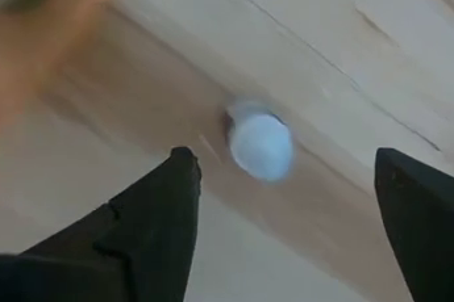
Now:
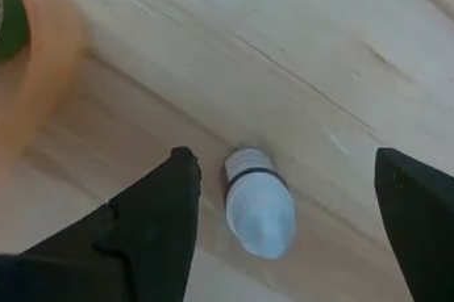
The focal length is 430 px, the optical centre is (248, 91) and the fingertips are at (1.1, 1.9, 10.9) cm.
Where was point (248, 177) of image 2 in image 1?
[250, 119]
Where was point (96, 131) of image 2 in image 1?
[111, 78]
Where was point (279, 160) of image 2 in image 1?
[276, 109]
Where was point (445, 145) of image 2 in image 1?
[423, 104]
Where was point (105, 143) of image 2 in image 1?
[119, 89]
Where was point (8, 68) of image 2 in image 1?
[35, 13]
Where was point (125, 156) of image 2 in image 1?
[137, 102]
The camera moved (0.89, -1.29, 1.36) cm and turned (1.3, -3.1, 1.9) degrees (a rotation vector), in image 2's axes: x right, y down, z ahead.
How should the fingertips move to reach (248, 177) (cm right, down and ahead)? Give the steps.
Same point in image 1: (250, 119)
Lens distortion: small
Corrected for the turn = (250, 119) rotated by (-1.3, 3.1, -1.9) degrees = (274, 128)
Shift in y = 128 - 177 = -49 px
Pixels from centre = 128 - 91 = 37 px
Depth = (focal length * move down - pixels from centre * move ahead) / shift = (430 * (-1.29) - 37 * 1.36) / (-49) = (-554.7 - 50.32) / (-49) = -605.02 / (-49) = 12.3 cm
Right of the camera = (x - centre x) * depth / focal length = (248 - 248) * 12.3 / 430 = 0.0 cm
Down from the camera = (y - centre y) * depth / focal length = (177 - 91) * 12.3 / 430 = 2.5 cm
From the fingertips = (right, down, depth) - fingertips = (0.0, 2.5, 12.3) - (1.1, 1.9, 10.9) = (-1.1, 0.6, 1.4) cm
Between the fingers? maybe
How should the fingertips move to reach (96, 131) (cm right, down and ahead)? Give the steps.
Same point in image 1: (111, 78)
Lens distortion: small
Corrected for the turn = (111, 78) rotated by (-1.3, 3.1, -1.9) degrees = (136, 92)
Shift in x = 136 - 96 = 40 px
Pixels from centre = 136 - 248 = -112 px
Depth = (focal length * move right - pixels from centre * move ahead) / shift = (430 * 0.89 - (-112) * 1.36) / 40 = (382.7 - (-152.32)) / 40 = 535.02 / 40 = 13.4 cm
Right of the camera = (x - centre x) * depth / focal length = (96 - 248) * 13.4 / 430 = -4.7 cm
Down from the camera = (y - centre y) * depth / focal length = (131 - 91) * 13.4 / 430 = 1.2 cm
From the fingertips = (right, down, depth) - fingertips = (-4.7, 1.2, 13.4) - (1.1, 1.9, 10.9) = (-5.8, -0.7, 2.5) cm
Between the fingers? no
